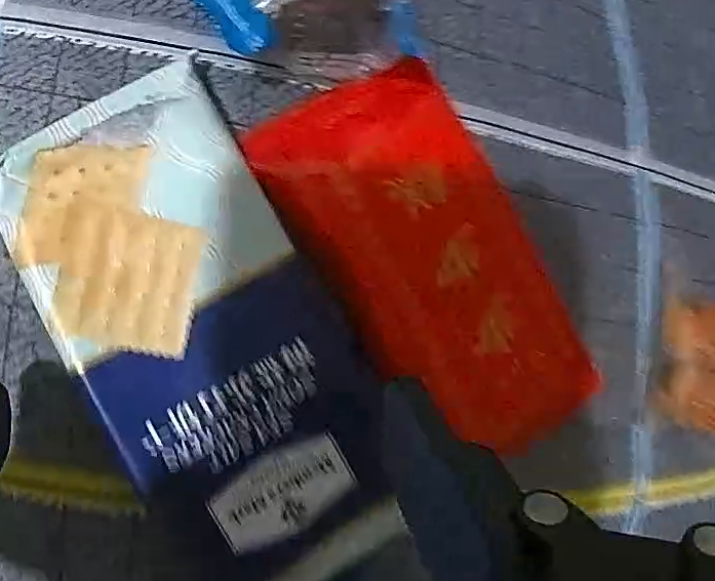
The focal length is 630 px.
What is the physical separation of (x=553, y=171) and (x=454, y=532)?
0.129 metres

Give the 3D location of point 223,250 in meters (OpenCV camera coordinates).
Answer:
(-0.027, -0.008, 0.127)

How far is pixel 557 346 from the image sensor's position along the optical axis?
0.165m

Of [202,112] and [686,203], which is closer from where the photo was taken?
[202,112]

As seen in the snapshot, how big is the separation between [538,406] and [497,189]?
57 millimetres

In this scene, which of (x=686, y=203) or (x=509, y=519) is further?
(x=686, y=203)

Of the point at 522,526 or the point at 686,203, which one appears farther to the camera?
the point at 686,203

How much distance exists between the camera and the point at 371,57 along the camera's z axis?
14.8cm

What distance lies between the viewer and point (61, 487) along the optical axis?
12.3 cm

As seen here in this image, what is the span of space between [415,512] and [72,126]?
0.327ft

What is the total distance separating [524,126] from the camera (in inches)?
7.23

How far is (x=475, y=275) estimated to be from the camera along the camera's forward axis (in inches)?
6.10

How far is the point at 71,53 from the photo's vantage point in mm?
133

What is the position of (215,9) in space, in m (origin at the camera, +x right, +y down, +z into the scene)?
(-0.033, -0.070, 0.143)

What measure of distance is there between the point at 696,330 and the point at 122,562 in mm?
176

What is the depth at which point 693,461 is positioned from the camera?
0.203 m

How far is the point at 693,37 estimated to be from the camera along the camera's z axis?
234 mm

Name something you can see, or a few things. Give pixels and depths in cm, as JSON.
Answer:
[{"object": "pale-and-navy cracker pack", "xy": [181, 302], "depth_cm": 12.3}, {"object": "red packet", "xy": [416, 241], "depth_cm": 14.9}]
